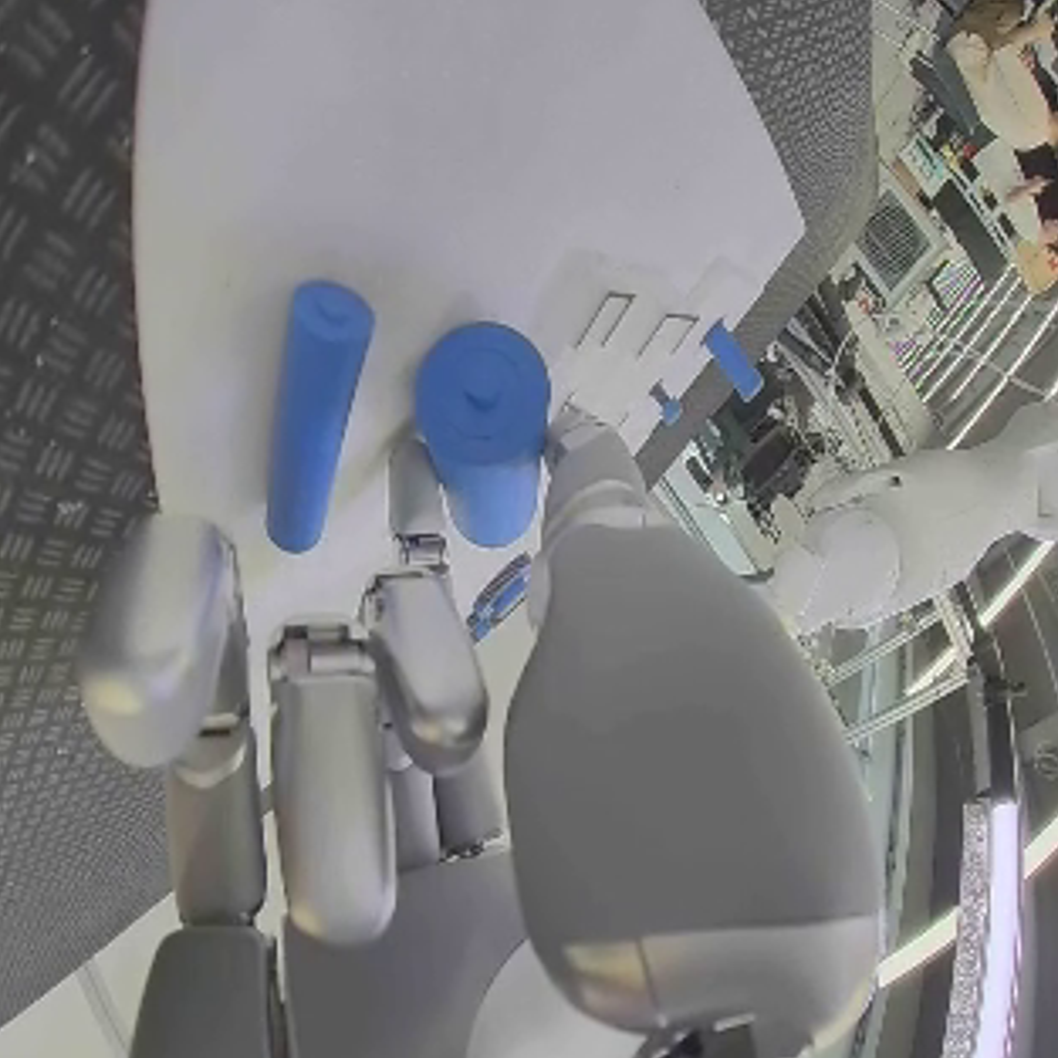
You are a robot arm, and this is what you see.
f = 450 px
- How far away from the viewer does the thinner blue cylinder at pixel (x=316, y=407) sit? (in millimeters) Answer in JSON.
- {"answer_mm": 69}
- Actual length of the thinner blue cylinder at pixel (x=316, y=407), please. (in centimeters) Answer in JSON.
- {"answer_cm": 4.7}
